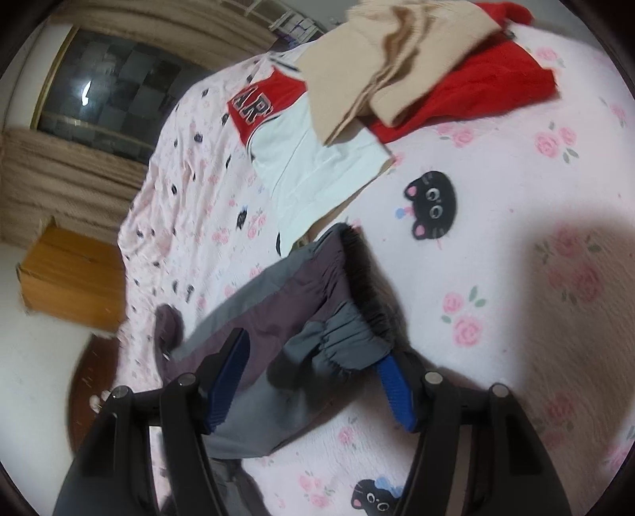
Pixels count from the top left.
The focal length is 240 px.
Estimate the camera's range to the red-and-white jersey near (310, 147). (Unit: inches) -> 6.3
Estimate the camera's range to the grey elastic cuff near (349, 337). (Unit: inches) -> 3.8
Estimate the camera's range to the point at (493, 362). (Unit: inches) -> 2.5
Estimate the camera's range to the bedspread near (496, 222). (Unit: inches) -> 2.8
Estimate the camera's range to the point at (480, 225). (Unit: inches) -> 3.0
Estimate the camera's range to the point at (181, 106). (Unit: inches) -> 21.7
